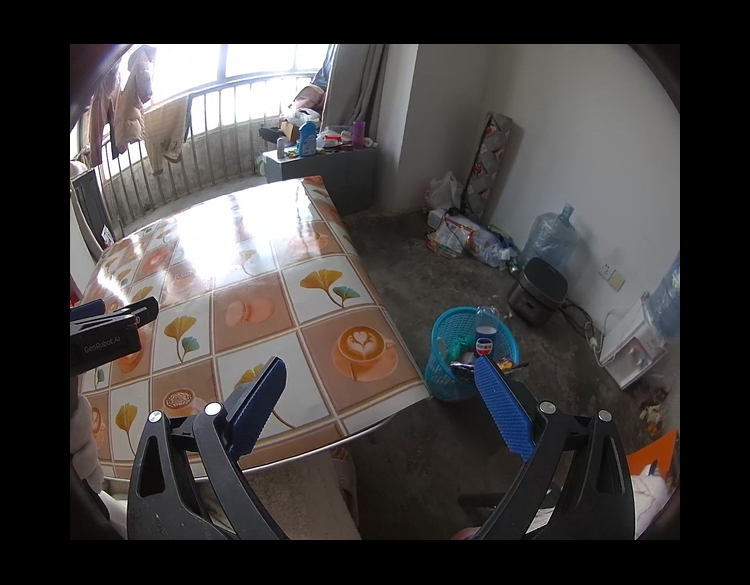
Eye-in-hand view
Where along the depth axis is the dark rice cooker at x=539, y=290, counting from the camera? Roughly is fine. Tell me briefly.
It's about 77 centimetres away.

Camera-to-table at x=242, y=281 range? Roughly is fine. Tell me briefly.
Roughly 26 centimetres.

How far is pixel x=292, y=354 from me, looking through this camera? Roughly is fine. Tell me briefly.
Depth: 20 centimetres.

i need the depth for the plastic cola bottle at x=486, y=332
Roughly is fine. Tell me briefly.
Close to 57 centimetres.

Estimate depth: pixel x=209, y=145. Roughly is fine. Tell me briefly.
Looks like 138 centimetres.

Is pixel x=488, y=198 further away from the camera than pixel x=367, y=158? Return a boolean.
true

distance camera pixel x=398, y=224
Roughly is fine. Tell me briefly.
130 centimetres or so.

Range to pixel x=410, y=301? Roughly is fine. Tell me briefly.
Estimated at 90 centimetres.

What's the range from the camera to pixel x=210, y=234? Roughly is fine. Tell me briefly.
Looks like 32 centimetres.

